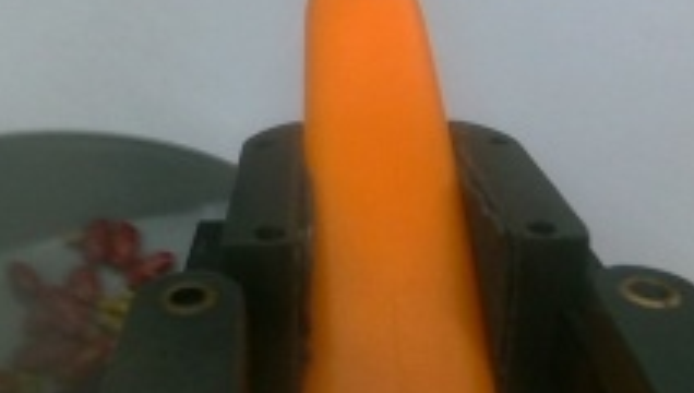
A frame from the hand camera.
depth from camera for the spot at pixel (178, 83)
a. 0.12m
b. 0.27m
b.
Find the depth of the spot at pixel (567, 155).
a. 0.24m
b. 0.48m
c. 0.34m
a.
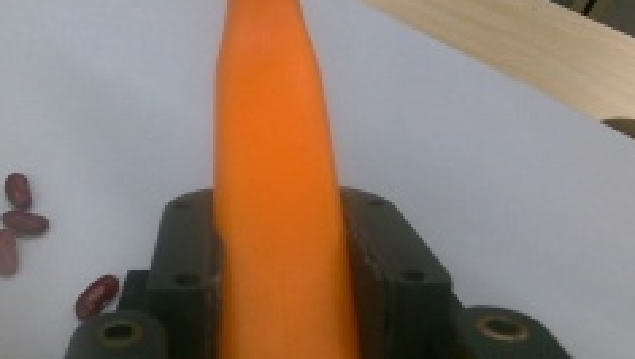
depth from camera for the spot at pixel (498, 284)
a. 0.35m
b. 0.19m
b.
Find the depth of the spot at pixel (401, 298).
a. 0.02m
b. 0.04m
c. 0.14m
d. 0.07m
d.
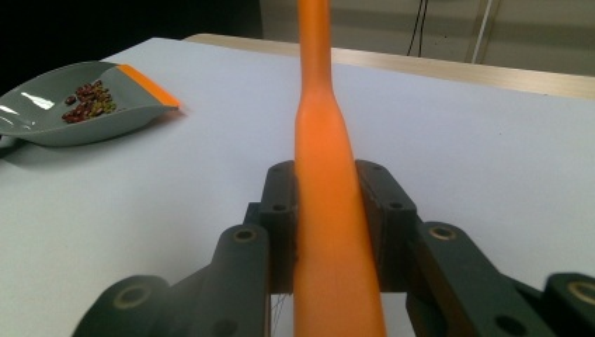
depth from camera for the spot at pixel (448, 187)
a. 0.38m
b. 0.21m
b.
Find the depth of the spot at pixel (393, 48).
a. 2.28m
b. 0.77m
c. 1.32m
c.
